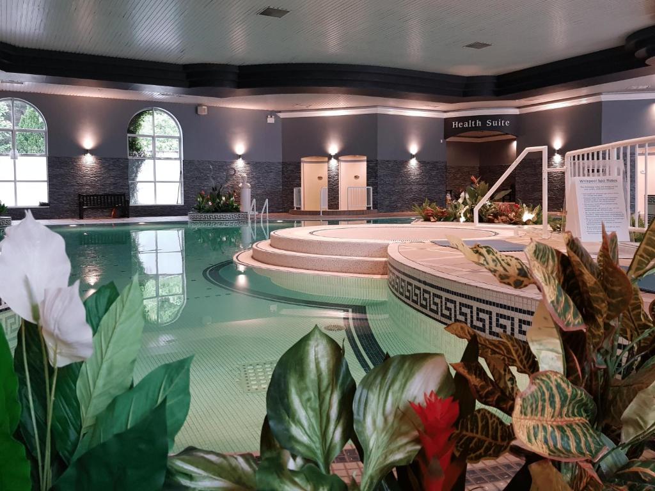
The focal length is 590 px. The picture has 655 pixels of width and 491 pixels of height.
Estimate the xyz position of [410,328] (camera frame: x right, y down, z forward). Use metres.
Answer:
(0.56, 0.56, 3.96)

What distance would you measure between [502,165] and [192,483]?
25.4 m

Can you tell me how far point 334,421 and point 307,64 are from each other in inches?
563

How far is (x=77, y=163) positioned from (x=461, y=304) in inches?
636

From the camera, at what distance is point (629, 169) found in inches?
189

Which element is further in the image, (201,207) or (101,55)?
(201,207)

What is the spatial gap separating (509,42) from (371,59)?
316cm

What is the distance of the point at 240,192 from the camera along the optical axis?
1770cm

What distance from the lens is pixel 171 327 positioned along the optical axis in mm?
3887

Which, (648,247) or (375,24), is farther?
(375,24)

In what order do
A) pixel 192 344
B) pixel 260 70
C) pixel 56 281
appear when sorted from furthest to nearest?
1. pixel 260 70
2. pixel 192 344
3. pixel 56 281

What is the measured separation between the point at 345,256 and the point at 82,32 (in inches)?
308

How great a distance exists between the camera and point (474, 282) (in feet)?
12.1

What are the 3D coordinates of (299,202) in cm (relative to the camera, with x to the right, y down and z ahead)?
(-98, -149, 2019)

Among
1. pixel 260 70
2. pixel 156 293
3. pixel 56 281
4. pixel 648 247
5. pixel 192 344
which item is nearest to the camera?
pixel 56 281

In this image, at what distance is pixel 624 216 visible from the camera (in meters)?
5.03

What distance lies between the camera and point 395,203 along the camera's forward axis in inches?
786

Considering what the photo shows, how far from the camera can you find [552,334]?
52 centimetres

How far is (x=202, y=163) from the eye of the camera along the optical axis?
19.0 m

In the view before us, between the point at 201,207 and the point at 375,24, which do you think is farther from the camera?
the point at 201,207

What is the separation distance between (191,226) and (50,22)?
561cm

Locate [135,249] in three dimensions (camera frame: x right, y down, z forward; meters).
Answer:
(-2.94, 0.05, 8.95)

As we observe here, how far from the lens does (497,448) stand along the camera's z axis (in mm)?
543
